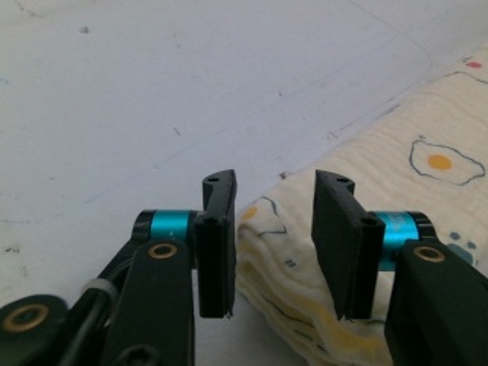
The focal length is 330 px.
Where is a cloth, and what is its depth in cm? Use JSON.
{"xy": [447, 160], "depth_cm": 14.3}
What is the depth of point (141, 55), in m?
0.20
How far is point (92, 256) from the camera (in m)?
0.13
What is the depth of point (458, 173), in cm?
13.7
